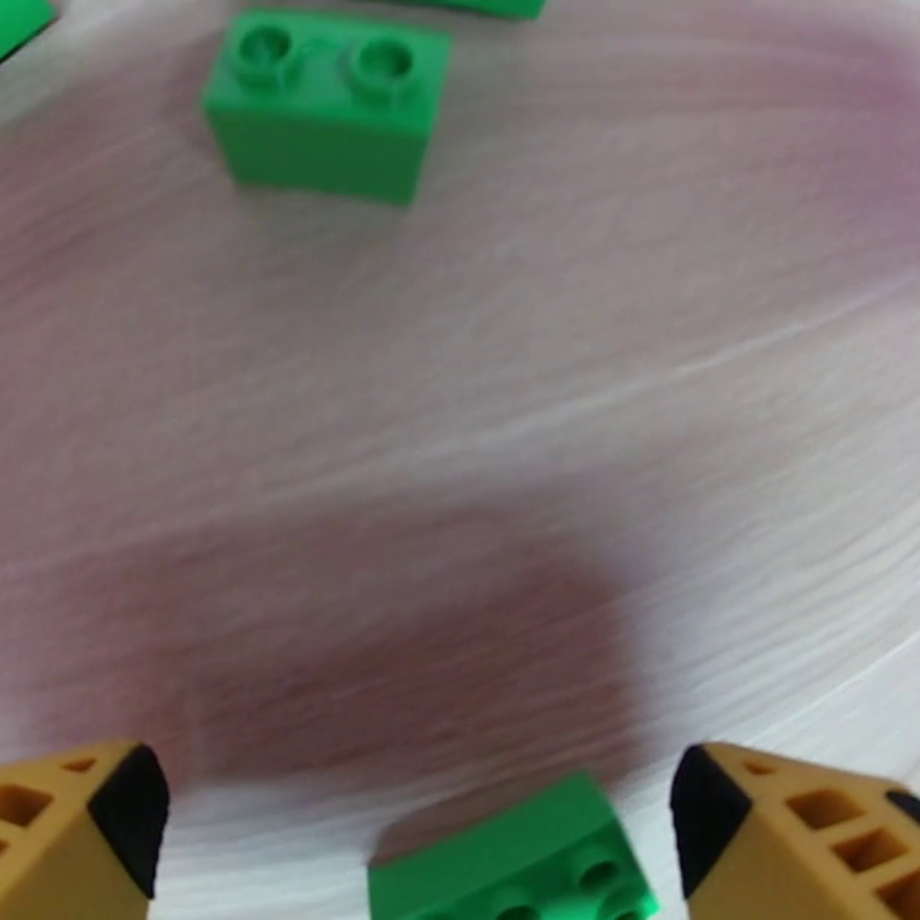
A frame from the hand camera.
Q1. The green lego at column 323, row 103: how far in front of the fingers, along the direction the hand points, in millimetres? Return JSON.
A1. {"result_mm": 27}

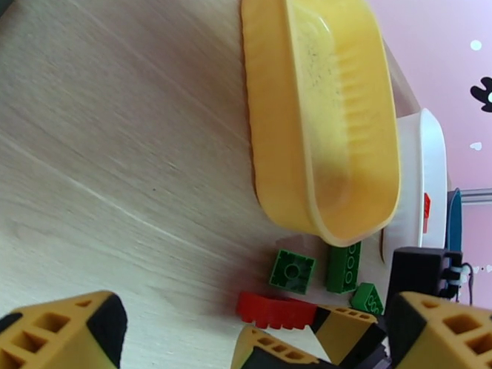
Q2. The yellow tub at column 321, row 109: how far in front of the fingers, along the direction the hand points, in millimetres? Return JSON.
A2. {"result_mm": 244}

